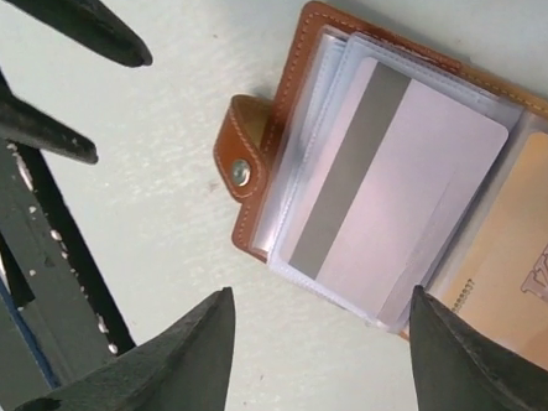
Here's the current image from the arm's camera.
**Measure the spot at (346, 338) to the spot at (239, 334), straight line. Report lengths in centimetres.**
5.4 cm

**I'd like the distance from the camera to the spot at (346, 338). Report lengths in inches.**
8.8 in

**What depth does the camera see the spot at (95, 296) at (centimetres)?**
28.9 cm

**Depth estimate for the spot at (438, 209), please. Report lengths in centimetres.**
18.0 cm

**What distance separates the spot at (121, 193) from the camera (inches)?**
10.2 in

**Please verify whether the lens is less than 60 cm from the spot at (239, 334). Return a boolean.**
True

